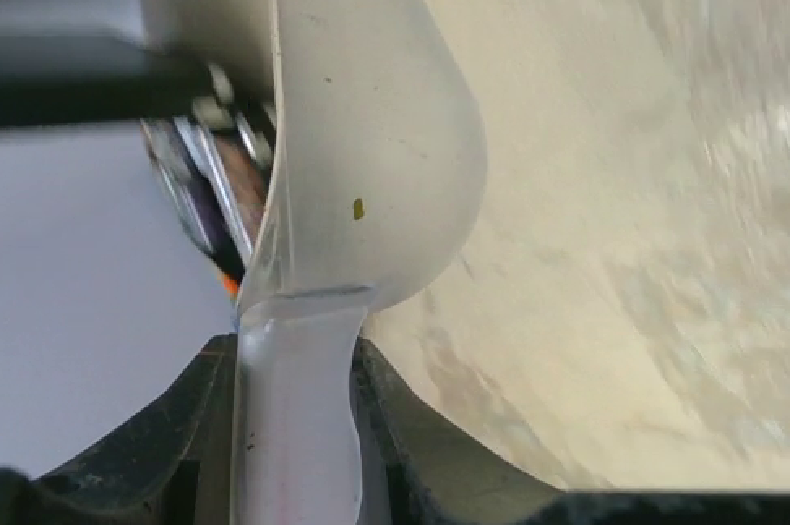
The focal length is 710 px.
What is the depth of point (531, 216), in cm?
28.6
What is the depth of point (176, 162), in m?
0.647
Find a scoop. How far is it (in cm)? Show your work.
Pixel: (377, 185)
Opposite edges: (255, 251), (446, 264)
Size in the image = sqrt((446 - 255)^2 + (264 - 251)^2) = 191 px
Physical size ≈ 3.3 cm
Depth = focal length * physical size / size in the image = 710 * 3.3 / 191 = 12.3 cm
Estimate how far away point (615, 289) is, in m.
0.261
